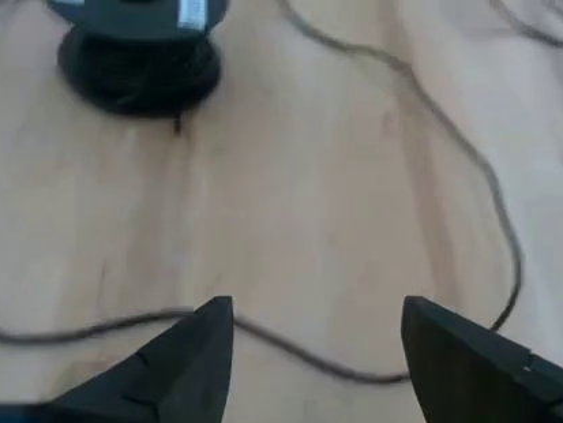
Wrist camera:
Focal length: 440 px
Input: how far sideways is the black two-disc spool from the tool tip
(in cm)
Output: left: 5.7
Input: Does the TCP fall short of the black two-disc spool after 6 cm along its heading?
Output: Yep.
